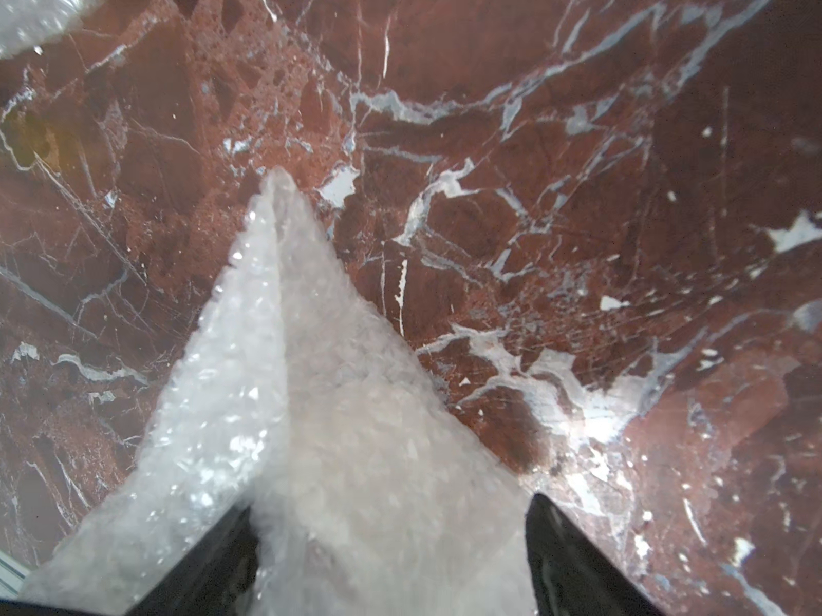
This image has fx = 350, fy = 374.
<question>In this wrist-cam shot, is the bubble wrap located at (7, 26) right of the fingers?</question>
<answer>No</answer>
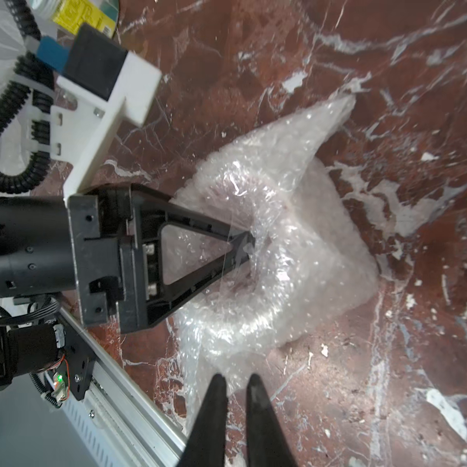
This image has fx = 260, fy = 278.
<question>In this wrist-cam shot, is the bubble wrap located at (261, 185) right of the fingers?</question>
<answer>Yes</answer>
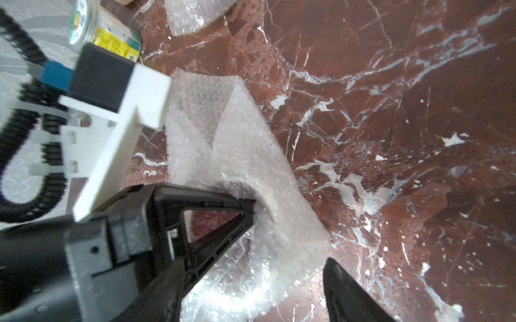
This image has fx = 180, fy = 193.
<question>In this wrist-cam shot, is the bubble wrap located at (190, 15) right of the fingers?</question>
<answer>No</answer>
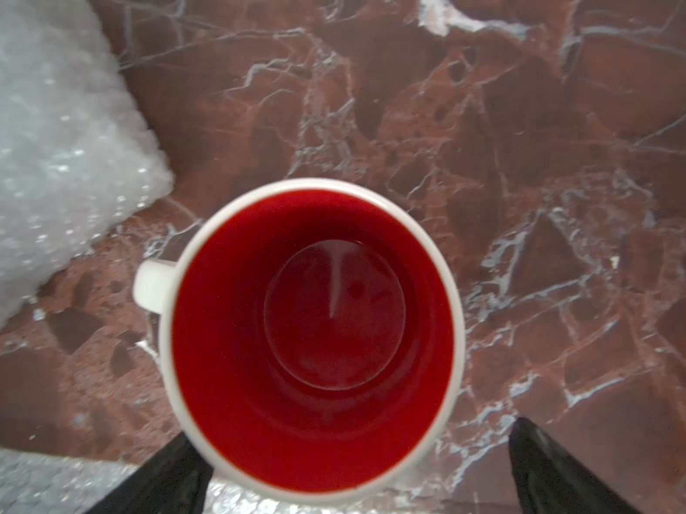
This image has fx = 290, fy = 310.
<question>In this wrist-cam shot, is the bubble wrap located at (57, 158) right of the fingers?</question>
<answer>No</answer>
